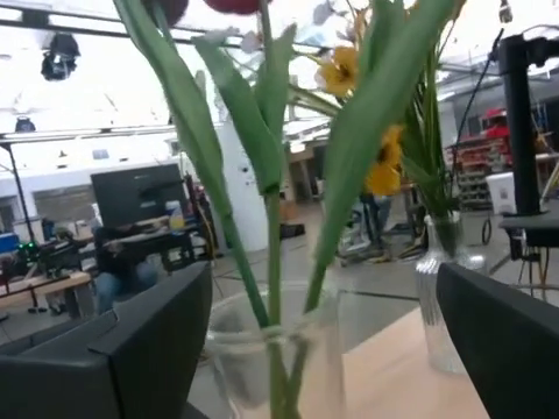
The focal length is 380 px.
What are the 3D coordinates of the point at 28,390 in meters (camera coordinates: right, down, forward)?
(-0.028, 0.020, 0.042)

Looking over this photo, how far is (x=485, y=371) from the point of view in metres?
0.083

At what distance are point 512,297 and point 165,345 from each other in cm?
7.4

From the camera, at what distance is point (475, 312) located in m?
0.086

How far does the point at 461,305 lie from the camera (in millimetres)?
91

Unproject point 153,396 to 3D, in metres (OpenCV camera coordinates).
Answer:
(-0.024, 0.036, 0.072)

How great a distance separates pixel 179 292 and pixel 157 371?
0.017m

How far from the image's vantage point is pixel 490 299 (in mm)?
81

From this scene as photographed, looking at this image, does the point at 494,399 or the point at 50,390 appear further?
the point at 494,399

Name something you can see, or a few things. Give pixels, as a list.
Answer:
- tulip vase [270,348]

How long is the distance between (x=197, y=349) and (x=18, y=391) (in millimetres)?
56

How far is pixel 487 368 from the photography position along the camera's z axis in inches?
3.24

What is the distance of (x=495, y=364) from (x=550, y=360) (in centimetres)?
1.6

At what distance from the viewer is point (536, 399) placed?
68 mm

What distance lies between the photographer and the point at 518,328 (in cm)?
7.2

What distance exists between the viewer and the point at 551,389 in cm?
6.5

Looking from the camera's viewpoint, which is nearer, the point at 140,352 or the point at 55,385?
the point at 55,385
